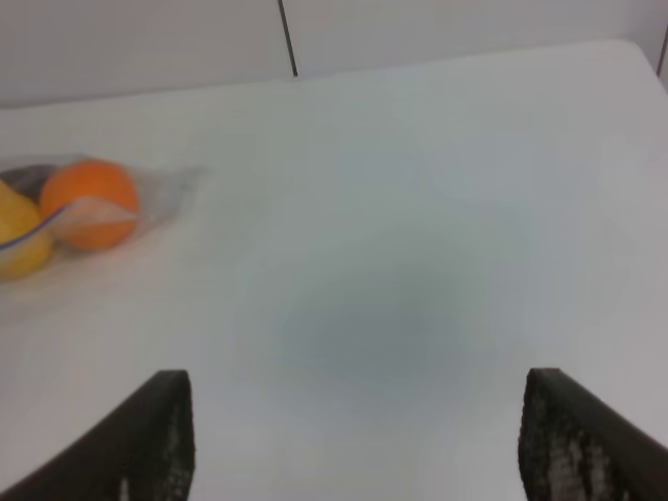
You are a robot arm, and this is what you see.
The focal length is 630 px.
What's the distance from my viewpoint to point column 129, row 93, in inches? It's 28.0 in away.
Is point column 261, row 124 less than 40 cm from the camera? No.
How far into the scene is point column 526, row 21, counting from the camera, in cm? I'd estimate 64.0 cm.
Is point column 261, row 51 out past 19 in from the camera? Yes.
